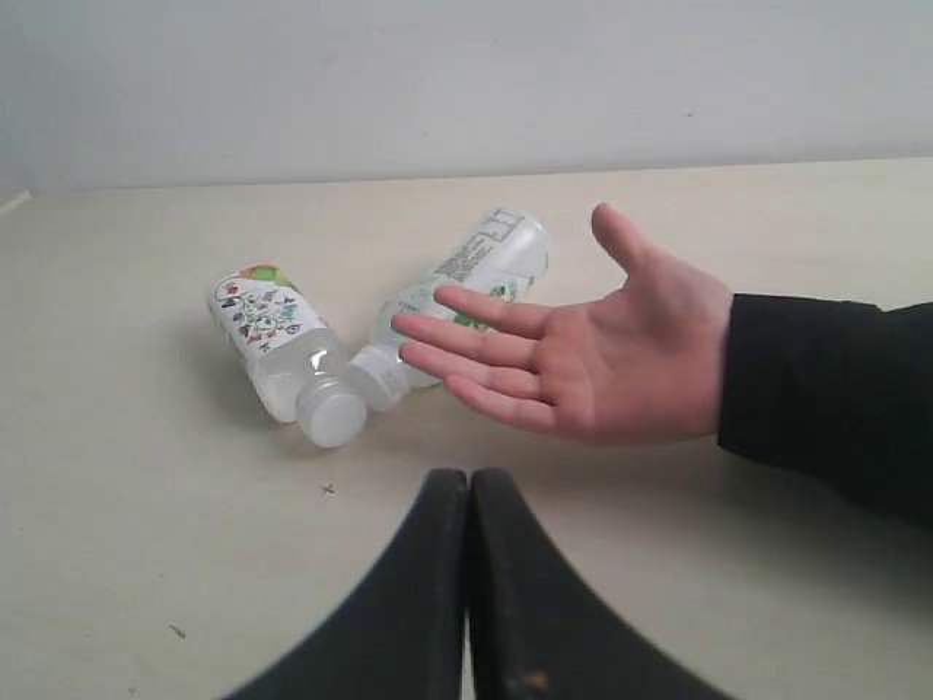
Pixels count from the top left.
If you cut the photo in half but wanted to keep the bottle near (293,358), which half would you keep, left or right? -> left
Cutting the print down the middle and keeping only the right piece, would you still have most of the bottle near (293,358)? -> no
